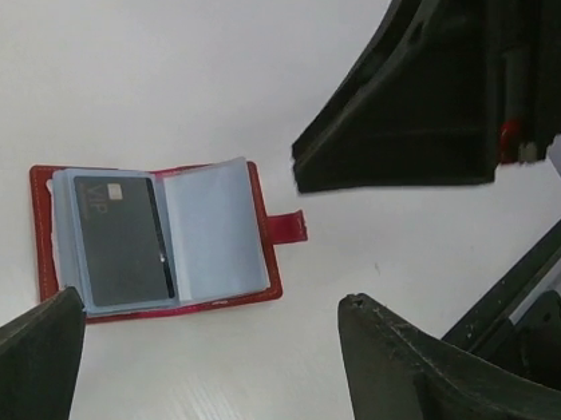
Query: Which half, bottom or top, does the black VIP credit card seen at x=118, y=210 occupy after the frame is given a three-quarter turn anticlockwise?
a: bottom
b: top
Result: b
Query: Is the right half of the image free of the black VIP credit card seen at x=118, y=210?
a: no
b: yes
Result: b
